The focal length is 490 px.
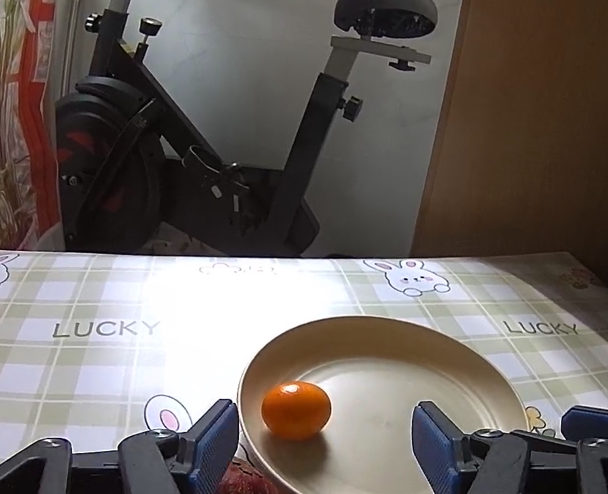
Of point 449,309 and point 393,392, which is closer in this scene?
point 393,392

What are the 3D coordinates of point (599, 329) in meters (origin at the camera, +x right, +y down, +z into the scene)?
(0.315, 0.082, 0.454)

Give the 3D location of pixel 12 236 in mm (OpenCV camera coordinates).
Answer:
(-616, -36, 917)

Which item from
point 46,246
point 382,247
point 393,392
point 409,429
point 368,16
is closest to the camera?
point 409,429

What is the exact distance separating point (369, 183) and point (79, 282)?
3.382 feet

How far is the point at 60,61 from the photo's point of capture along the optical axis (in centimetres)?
128.1

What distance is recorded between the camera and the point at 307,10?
1.185 meters

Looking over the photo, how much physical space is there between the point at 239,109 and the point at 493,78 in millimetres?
880

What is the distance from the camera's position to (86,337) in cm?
36.1

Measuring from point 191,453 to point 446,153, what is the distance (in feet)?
2.020

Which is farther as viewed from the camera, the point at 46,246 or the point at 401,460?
the point at 46,246

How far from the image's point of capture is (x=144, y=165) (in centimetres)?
114.8

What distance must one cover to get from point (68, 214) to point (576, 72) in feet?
3.994

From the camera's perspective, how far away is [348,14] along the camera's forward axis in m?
0.814

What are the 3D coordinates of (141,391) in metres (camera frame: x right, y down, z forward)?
(-0.113, 0.098, 0.318)

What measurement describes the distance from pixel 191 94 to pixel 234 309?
42.72 inches

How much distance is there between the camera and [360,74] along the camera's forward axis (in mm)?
1235

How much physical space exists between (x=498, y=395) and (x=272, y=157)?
3.706 feet

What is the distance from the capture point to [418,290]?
19.19 inches

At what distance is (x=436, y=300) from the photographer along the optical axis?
0.472 metres

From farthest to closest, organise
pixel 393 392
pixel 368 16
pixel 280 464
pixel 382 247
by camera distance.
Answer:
1. pixel 382 247
2. pixel 368 16
3. pixel 393 392
4. pixel 280 464

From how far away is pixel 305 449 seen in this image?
28.5cm

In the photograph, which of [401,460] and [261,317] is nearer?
[401,460]
